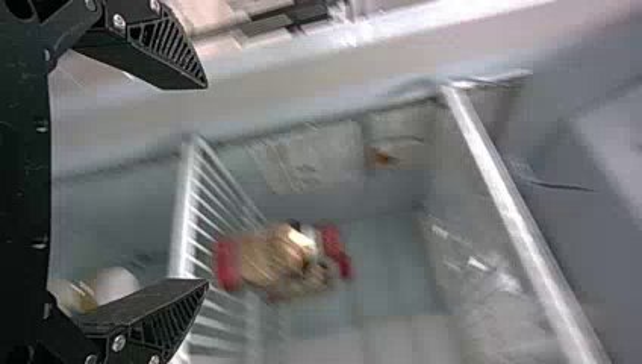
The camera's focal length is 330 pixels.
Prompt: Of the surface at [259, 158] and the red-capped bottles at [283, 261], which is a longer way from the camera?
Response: the surface at [259, 158]

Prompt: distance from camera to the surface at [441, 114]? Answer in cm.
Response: 39 cm

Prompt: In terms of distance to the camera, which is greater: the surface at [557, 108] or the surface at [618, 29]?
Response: the surface at [557, 108]

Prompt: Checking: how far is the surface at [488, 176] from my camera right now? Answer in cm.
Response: 28 cm

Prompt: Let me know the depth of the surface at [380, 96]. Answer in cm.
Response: 37 cm

